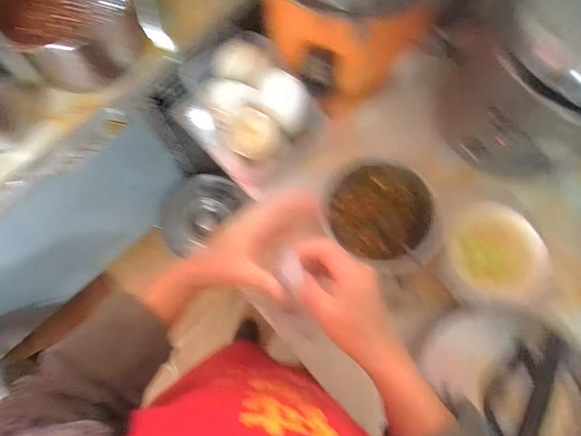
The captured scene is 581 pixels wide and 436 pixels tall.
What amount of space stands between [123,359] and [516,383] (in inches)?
22.04

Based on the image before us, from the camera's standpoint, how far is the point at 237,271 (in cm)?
37.6

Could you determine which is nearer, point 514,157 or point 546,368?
point 546,368

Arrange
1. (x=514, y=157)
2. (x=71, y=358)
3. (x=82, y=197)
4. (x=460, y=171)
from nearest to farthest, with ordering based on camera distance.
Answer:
(x=71, y=358) < (x=514, y=157) < (x=460, y=171) < (x=82, y=197)

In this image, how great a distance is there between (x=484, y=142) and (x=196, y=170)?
794mm

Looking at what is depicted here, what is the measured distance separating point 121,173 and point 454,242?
3.498 feet

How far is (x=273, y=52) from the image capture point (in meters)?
0.74

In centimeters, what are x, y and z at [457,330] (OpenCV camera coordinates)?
(26.9, 18.4, 61.0)

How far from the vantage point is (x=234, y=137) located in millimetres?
700

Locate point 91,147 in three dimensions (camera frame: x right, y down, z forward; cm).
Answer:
(-44.8, -15.8, 74.7)

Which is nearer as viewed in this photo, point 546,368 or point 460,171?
point 546,368

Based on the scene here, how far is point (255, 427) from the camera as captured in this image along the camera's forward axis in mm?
247

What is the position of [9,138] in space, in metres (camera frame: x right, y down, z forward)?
(-0.582, -0.166, 0.671)

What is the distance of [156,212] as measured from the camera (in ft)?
4.50

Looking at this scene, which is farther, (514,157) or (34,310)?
(34,310)

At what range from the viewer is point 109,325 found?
0.34 meters

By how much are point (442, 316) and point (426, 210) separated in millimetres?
183

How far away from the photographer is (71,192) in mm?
1057

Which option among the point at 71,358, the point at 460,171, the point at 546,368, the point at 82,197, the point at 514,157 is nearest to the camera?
the point at 71,358

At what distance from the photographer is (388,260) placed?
25.92 inches

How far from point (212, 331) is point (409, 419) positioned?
3.750 feet

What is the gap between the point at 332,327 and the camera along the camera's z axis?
0.33 metres

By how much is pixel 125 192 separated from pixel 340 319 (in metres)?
1.14
